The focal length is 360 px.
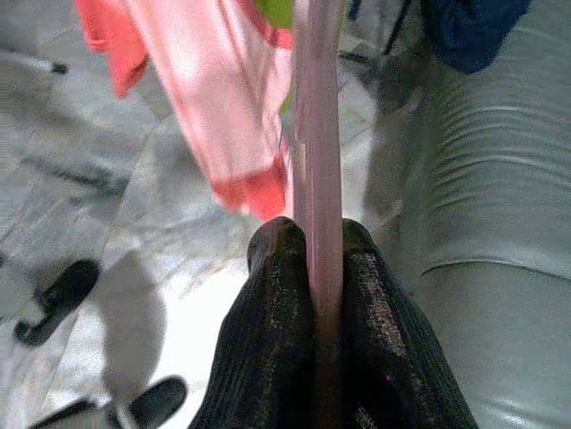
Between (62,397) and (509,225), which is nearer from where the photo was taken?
(509,225)

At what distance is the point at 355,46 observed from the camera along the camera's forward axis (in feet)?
3.419

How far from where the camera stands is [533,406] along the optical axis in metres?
0.383

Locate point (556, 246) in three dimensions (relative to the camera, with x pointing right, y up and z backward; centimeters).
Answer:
(33.7, -4.2, -44.7)

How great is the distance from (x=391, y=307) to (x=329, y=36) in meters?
0.051

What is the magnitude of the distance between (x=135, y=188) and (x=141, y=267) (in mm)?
187

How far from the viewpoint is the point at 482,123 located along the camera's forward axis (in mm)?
514

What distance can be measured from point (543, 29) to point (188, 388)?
2.817ft

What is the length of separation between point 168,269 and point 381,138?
0.617m

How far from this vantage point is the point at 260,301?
6.2cm

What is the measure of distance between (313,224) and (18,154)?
3.246ft

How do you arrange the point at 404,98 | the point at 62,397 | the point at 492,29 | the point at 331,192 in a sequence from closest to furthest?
the point at 331,192 → the point at 492,29 → the point at 62,397 → the point at 404,98

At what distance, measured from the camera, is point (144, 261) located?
764mm

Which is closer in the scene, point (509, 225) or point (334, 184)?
point (334, 184)

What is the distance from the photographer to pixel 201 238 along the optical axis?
0.797m

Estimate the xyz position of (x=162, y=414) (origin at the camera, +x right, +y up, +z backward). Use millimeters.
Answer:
(-217, -355, -630)

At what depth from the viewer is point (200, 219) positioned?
2.662ft

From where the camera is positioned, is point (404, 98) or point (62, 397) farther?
point (404, 98)

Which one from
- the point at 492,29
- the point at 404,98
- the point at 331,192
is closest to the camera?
the point at 331,192

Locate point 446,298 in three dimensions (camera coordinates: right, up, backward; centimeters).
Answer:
(20.8, -11.3, -46.7)

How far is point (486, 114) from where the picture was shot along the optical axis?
0.515 m

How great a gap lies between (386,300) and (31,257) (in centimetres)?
87.2

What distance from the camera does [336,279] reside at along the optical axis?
67mm
